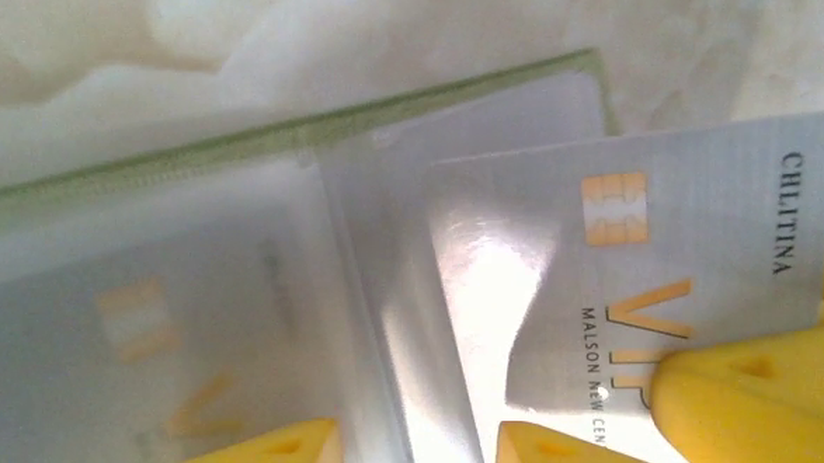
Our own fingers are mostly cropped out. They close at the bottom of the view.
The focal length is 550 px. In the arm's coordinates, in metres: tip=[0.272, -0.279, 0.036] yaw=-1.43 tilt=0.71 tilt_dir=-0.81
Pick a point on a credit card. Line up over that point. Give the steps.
Credit card: at (677, 227)
Spot straight below the gripper: (360, 411)
Gap right in the image: about 0.027 m
Gap up in the image: about 0.038 m
Image right, in the arm's axes = (cos(yaw), sin(yaw)) = (cos(-1.43), sin(-1.43)) = (0.140, -0.990)
Image up, in the arm's axes = (-sin(yaw), cos(yaw)) = (0.990, 0.140)
Move = gap right * image right + gap up * image up = 0.027 * (0.140, -0.990) + 0.038 * (0.990, 0.140) = (0.041, -0.021) m
Target = tip + move = (0.272, -0.279) + (0.041, -0.021) = (0.313, -0.300) m
Length of the move = sqrt(0.041^2 + (-0.021)^2) = 0.046 m
Lined up already (within 0.02 m)? 0.046 >= 0.02, so no
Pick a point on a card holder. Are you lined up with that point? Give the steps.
Card holder: at (375, 270)
Spot straight below the gripper: (360, 411)
Gap right in the image: about 0.004 m
Gap up in the image: about 0.029 m
Image right, in the arm's axes = (cos(yaw), sin(yaw)) = (cos(-1.43), sin(-1.43)) = (0.140, -0.990)
Image up, in the arm's axes = (-sin(yaw), cos(yaw)) = (0.990, 0.140)
Move = gap right * image right + gap up * image up = 0.004 * (0.140, -0.990) + 0.029 * (0.990, 0.140) = (0.029, 0.000) m
Target = tip + move = (0.272, -0.279) + (0.029, 0.000) = (0.301, -0.279) m
Length of the move = sqrt(0.029^2 + 0.000^2) = 0.029 m
Lined up (within 0.02 m)? 0.029 >= 0.02, so no
